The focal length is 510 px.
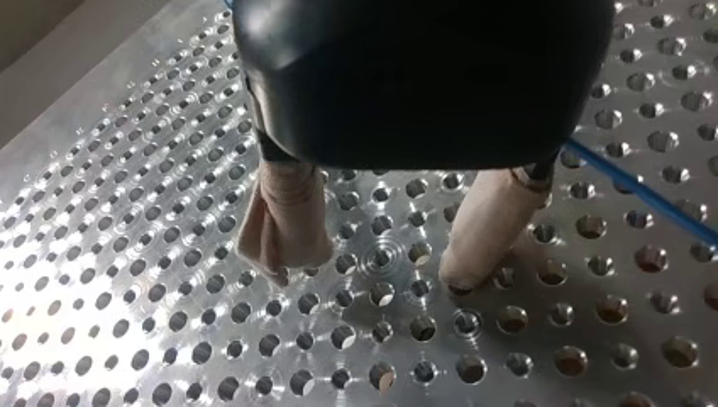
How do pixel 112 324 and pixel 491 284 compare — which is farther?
pixel 112 324

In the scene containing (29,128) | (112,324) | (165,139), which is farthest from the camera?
(29,128)

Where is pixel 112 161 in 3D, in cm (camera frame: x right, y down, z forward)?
(-13.5, -3.1, 27.7)

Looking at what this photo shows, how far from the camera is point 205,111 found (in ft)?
0.893

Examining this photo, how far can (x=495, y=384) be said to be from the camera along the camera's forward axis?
0.496 feet

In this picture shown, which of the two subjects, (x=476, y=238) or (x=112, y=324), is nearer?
(x=476, y=238)

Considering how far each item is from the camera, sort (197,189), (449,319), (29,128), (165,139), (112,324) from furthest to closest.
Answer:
1. (29,128)
2. (165,139)
3. (197,189)
4. (112,324)
5. (449,319)

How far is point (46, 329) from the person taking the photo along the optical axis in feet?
0.751

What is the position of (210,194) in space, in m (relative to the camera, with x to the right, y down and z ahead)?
(-0.071, -0.012, 0.238)

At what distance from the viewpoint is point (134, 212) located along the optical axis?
249 millimetres

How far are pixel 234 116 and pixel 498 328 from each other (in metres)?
0.171

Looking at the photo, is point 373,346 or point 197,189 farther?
point 197,189

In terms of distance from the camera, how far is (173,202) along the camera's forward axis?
0.798 feet

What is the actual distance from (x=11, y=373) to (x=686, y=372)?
0.834ft

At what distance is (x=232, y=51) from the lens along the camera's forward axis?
0.291m

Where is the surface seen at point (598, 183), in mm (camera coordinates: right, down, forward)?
(78, -12, 172)

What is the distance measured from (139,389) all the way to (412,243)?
0.116m

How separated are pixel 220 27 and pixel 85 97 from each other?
97 millimetres

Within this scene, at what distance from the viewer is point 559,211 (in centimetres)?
17.2

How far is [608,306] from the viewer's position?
152 millimetres

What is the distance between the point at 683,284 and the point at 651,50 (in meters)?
0.095

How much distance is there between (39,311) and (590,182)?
239 mm

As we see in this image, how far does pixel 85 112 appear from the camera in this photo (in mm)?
312
